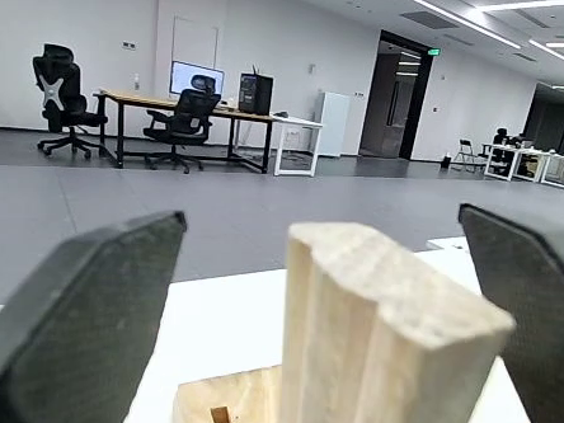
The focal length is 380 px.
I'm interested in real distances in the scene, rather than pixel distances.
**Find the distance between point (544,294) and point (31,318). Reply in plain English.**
My estimate is 8.0 cm.

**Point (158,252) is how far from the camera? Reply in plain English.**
8.5 cm.

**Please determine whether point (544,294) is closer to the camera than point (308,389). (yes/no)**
yes

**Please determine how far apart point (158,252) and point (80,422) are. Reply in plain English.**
roughly 3.3 cm

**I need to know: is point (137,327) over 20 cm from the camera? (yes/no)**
no

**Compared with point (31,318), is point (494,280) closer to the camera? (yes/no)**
no

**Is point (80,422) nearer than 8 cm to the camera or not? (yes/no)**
yes

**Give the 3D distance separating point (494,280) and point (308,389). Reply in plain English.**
Just about 5.0 cm.

